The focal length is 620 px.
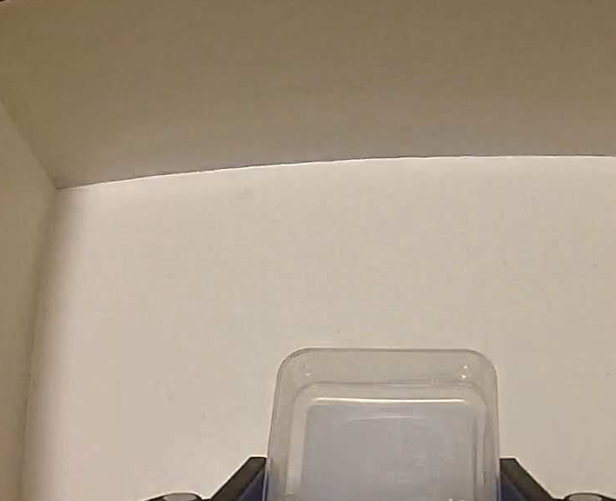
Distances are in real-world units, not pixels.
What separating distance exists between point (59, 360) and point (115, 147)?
0.281ft

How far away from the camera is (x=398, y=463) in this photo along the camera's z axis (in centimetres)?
14.2

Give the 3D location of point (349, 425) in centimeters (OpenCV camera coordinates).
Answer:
(1.0, 4.4, 15.0)

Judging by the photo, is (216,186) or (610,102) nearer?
(610,102)

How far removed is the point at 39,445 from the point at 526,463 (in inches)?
6.91

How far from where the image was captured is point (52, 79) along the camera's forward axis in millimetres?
200

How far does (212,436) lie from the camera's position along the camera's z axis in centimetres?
20.4

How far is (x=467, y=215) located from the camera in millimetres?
238

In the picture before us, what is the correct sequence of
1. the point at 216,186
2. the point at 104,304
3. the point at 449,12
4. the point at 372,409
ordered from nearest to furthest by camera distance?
the point at 372,409, the point at 449,12, the point at 104,304, the point at 216,186

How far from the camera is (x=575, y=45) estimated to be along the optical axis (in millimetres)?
193

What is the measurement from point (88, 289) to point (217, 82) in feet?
0.310

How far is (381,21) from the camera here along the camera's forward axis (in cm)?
18.8

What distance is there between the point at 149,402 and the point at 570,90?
0.193 m

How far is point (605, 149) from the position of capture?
24.4cm

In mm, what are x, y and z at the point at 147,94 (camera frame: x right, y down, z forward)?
(-58, -57, 213)

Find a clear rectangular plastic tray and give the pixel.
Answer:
(384, 483)

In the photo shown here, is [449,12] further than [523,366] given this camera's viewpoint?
No

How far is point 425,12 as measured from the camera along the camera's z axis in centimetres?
18.4
